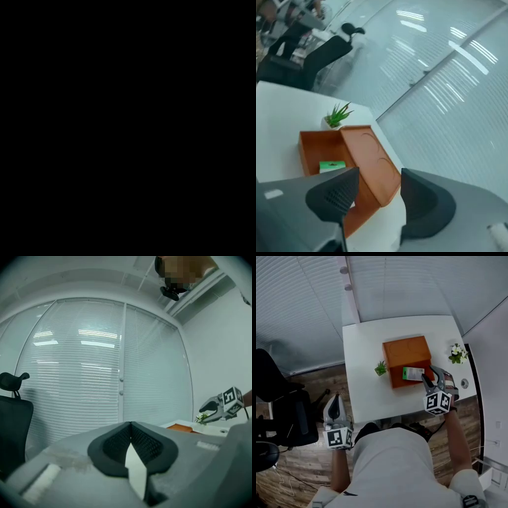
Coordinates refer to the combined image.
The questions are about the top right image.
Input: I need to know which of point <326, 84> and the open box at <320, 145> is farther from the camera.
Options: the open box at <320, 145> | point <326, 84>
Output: point <326, 84>
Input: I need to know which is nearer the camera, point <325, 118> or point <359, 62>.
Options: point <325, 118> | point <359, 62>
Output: point <325, 118>
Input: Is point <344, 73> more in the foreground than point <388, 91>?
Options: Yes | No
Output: No
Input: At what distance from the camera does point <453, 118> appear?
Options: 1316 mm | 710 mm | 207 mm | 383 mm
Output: 383 mm
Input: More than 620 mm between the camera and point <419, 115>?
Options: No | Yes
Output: No
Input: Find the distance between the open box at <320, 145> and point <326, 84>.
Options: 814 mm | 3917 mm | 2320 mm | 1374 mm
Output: 1374 mm
